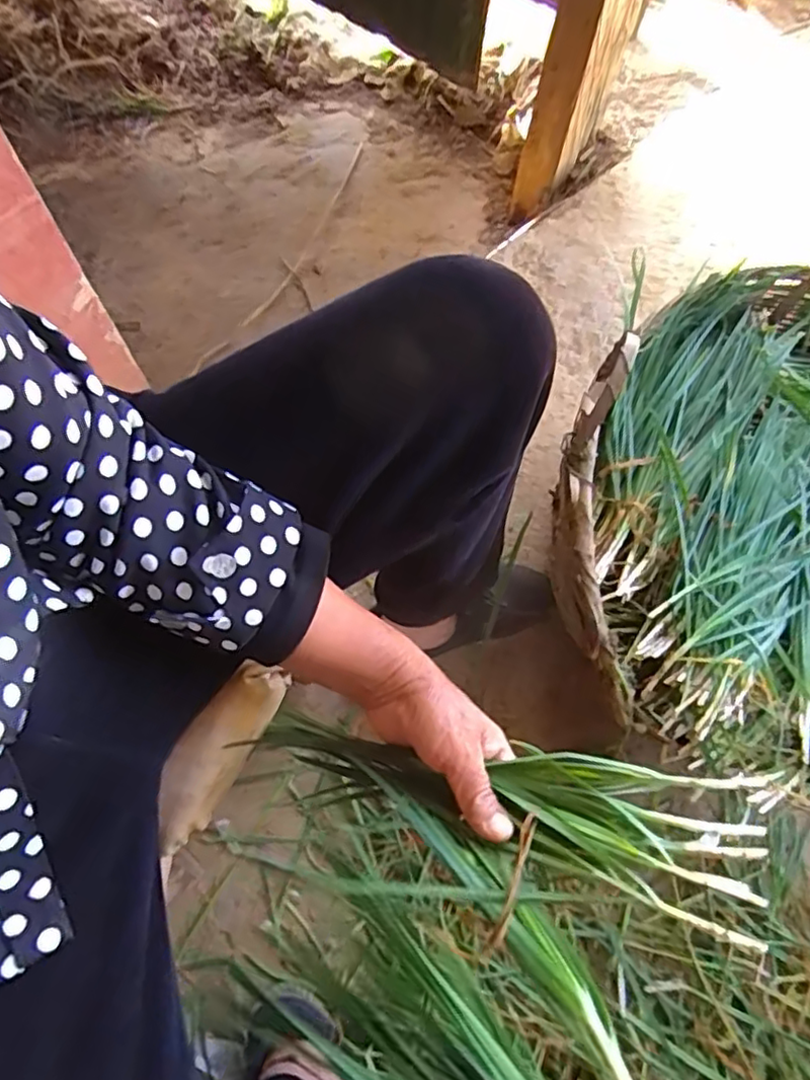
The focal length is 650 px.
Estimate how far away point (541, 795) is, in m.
0.411
